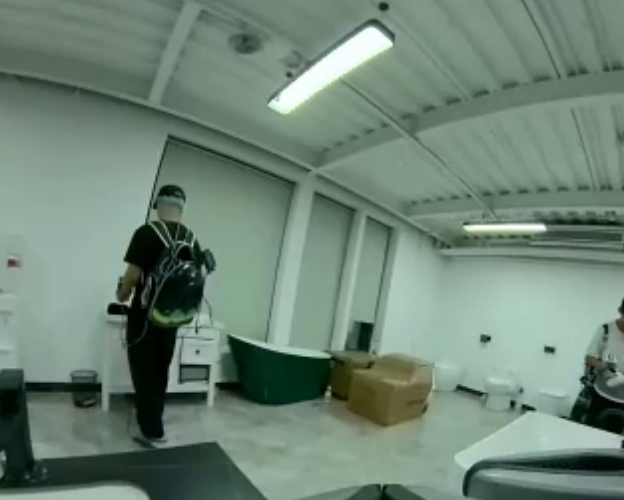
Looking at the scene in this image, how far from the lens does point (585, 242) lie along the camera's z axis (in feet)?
11.558

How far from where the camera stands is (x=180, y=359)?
8.633 ft

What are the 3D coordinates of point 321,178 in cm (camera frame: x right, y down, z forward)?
(12.9, -103.7, 451.9)

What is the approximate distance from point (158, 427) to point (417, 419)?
2.789 meters

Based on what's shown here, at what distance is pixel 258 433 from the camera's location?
2293mm

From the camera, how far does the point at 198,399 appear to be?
2.889 m

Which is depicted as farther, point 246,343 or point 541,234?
point 541,234

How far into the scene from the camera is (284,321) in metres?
3.950

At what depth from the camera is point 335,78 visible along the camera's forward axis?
2171mm

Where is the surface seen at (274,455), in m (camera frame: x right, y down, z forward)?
(-0.350, 1.498, 1.928)

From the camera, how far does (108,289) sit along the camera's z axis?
9.278ft

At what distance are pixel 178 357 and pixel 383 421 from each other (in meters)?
2.176

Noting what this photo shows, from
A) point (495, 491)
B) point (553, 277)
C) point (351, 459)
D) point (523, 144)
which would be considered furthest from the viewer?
point (553, 277)

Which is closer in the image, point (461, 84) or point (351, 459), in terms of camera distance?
point (351, 459)

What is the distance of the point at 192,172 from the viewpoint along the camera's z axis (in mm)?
3565

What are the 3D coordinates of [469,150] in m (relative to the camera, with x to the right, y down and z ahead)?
(1.690, -1.209, 3.178)

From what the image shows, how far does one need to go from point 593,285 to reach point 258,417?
208.71 inches

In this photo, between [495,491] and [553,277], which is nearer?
[495,491]

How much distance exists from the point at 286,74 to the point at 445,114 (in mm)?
1464

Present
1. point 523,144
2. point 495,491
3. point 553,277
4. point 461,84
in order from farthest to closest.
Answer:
point 553,277
point 523,144
point 461,84
point 495,491

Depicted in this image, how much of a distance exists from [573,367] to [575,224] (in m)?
2.319

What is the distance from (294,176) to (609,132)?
11.831 ft

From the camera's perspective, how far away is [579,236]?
3.619 meters
